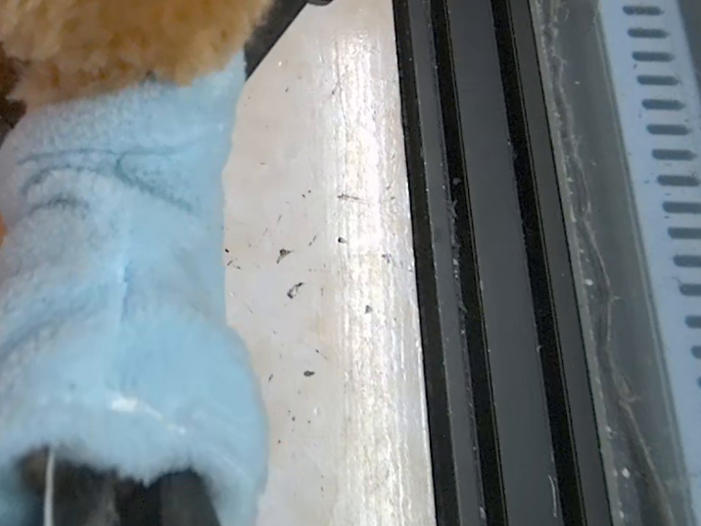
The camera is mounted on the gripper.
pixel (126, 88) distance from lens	8.9 cm
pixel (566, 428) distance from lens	31.6 cm
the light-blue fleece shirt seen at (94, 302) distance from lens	8.4 cm
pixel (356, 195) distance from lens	30.5 cm
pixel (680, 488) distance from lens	32.4 cm
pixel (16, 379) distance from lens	7.6 cm
